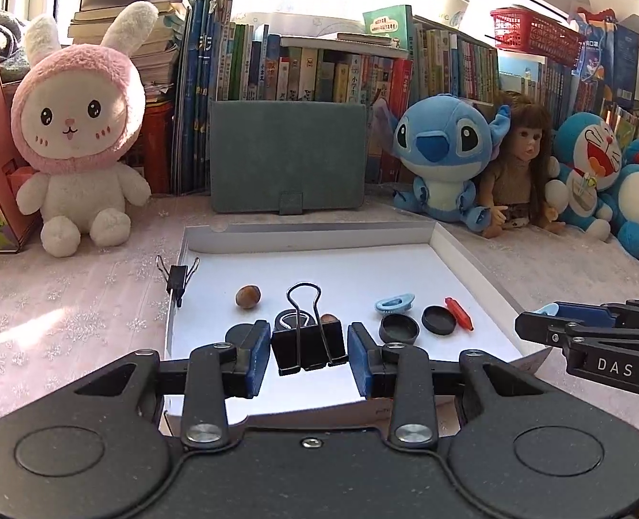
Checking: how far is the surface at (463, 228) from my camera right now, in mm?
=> 504
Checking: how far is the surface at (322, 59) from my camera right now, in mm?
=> 497
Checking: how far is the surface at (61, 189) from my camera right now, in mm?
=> 320
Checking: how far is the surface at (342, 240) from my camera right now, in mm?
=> 404
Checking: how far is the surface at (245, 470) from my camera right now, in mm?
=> 52
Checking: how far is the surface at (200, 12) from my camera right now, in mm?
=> 372
